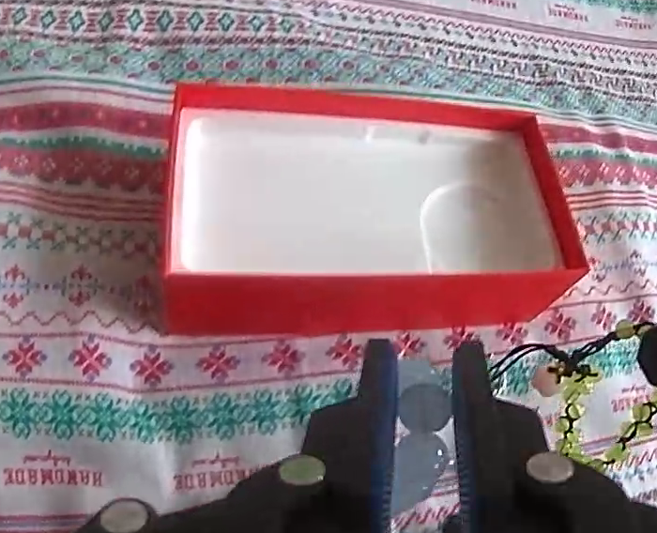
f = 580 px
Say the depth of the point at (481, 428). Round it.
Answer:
around 0.09 meters
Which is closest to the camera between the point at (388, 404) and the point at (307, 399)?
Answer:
the point at (388, 404)
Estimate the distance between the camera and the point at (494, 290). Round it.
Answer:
around 0.23 meters
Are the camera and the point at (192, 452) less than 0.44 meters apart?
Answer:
yes
